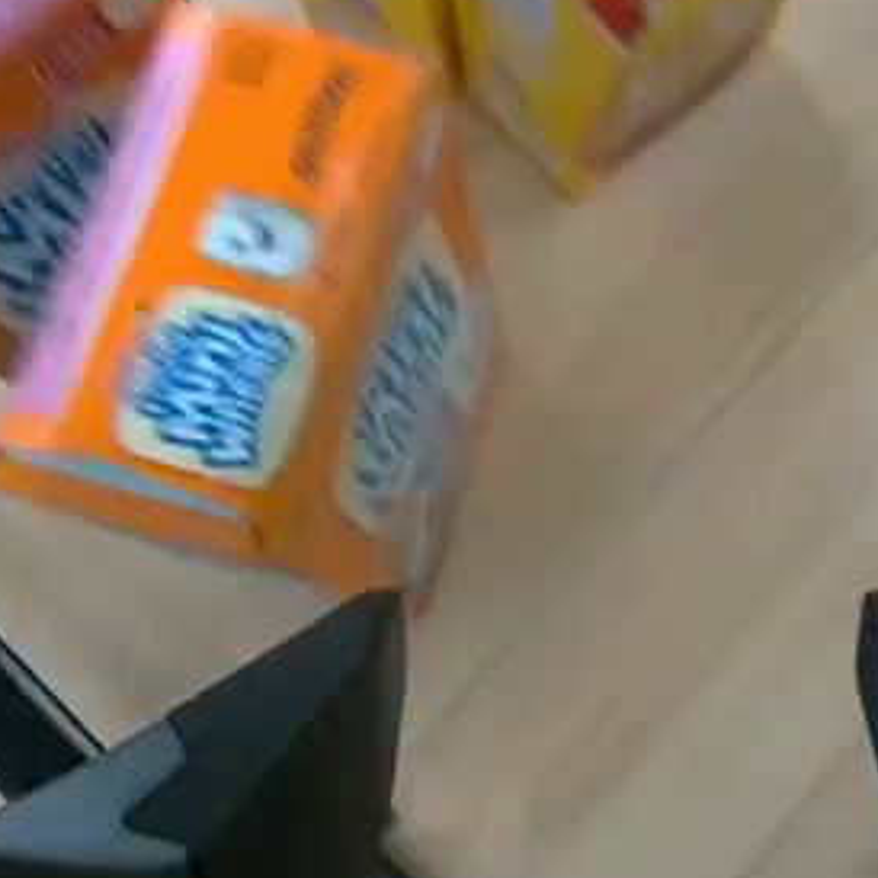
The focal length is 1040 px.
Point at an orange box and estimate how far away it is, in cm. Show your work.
Pixel: (248, 382)
Edge pixels: (200, 547), (348, 43)
Size in the image = √((348 − 200)² + (547 − 43)²) = 525 px
True size ≈ 7.1 cm
Depth = focal length × true size / size in the image = 1040 × 7.1 / 525 = 14.1 cm
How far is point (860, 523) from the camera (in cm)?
39.4
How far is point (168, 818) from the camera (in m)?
0.061
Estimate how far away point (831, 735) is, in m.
0.378
